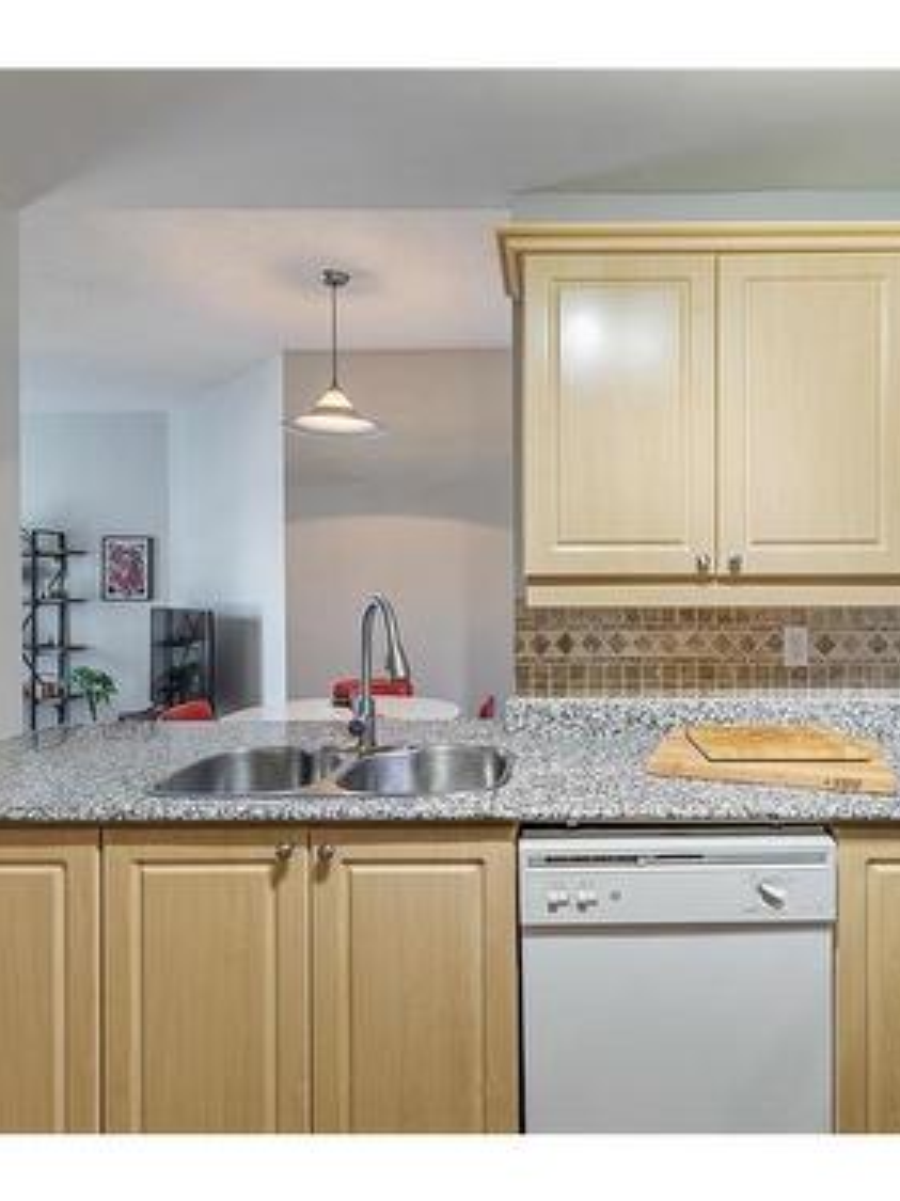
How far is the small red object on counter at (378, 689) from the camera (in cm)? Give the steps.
Endpoints: (330, 692), (414, 690)
Actual span ≈ 36.8 cm
Span in the image = √((414 − 330)² + (692 − 690)²) = 84 px
Focal length ≈ 820 px
Distance = focal length × actual span ÷ span in the image = 820 × 36.8 ÷ 84 = 359.2 cm
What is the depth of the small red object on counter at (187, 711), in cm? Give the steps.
Endpoints: (159, 714), (215, 714)
Actual span ≈ 20.8 cm
Span in the image = 215 − 159 = 56 px
Distance = focal length × actual span ÷ span in the image = 820 × 20.8 ÷ 56 = 304.6 cm
